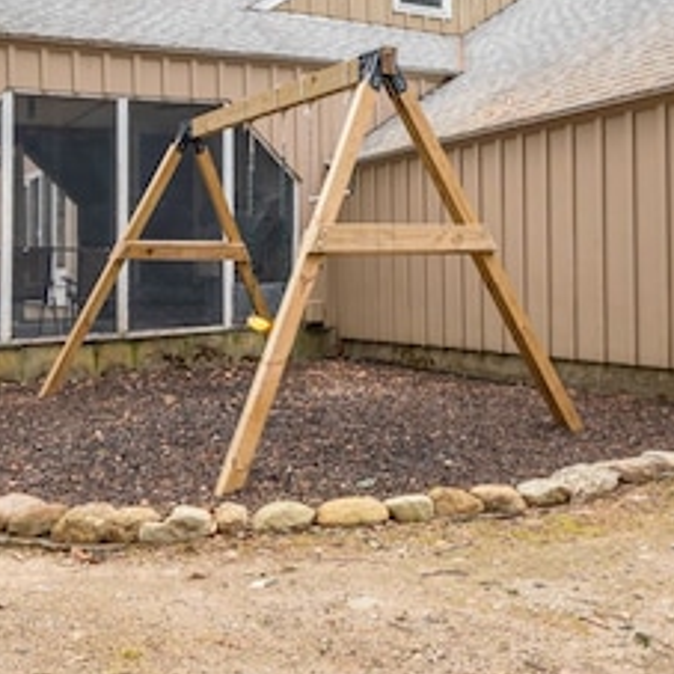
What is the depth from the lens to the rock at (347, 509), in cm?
411.7
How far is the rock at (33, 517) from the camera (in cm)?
402.0
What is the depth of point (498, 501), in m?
4.320
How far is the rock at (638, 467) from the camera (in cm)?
477.7
